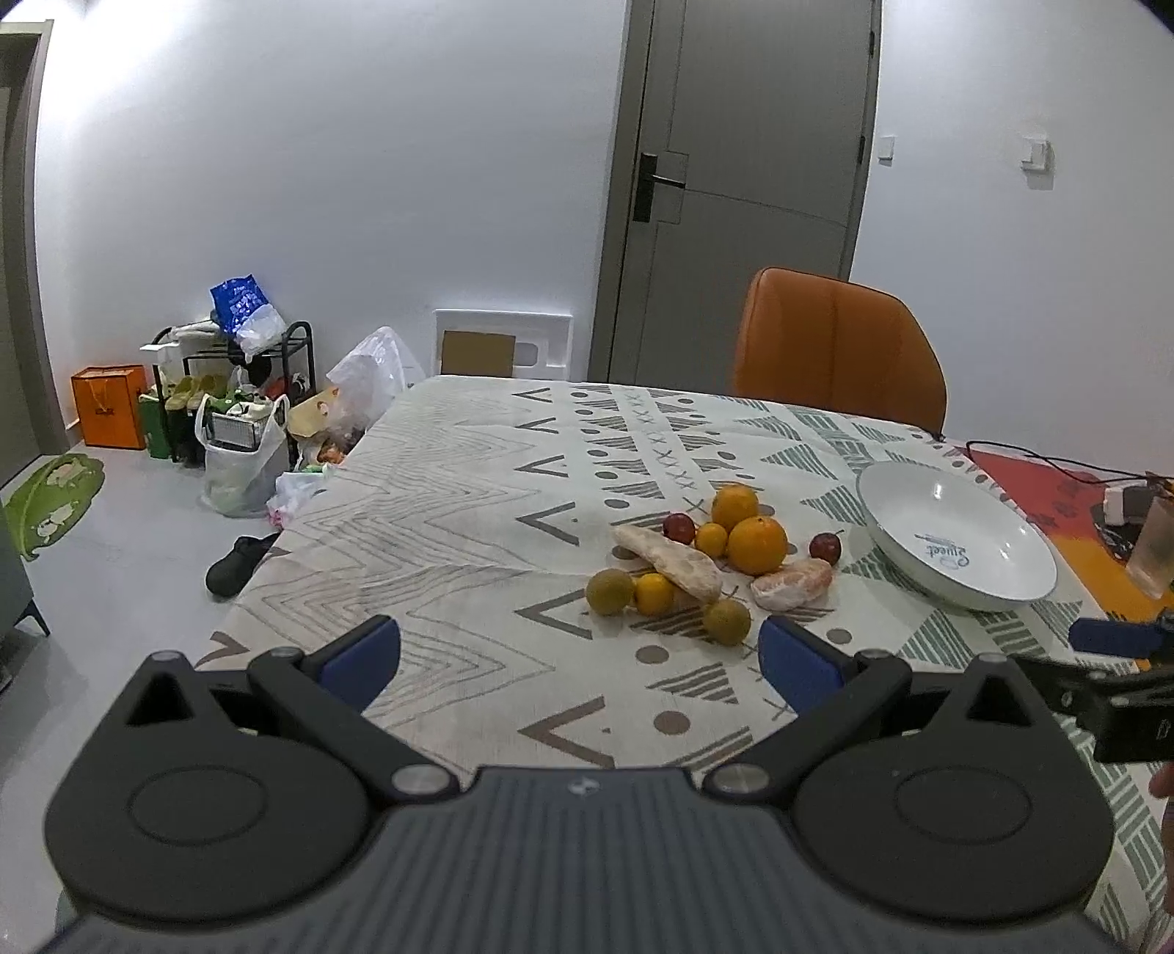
Vertical direction of the rack located at (299, 336) from the peeled segment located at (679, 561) in the frame: up
the depth move for the peeled segment to reach the rack located at (299, 336), relative to the camera, is farther
If the robot picked up the rack located at (299, 336), it would carry it to the greenish-yellow fruit located at (609, 591) by moving it to the right in the frame.
